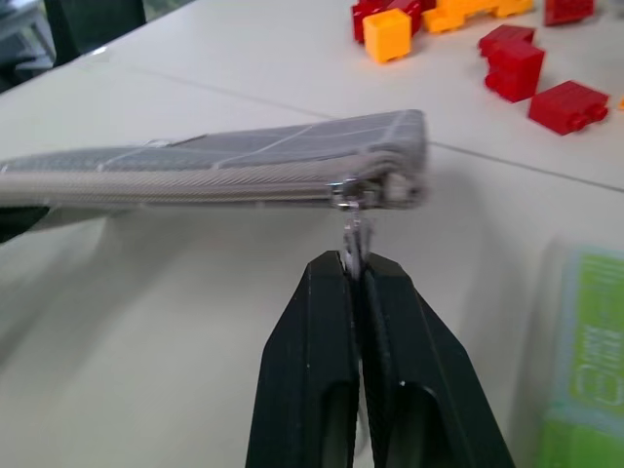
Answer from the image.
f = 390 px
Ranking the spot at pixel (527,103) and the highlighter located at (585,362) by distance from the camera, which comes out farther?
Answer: The spot at pixel (527,103).
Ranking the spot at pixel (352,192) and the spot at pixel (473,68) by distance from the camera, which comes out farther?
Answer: The spot at pixel (473,68).
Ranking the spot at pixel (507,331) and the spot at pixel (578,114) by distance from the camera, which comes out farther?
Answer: The spot at pixel (578,114).
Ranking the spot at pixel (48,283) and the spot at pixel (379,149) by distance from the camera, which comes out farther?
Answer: The spot at pixel (48,283).
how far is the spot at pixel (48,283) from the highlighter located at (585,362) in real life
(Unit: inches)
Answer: 10.2 inches.
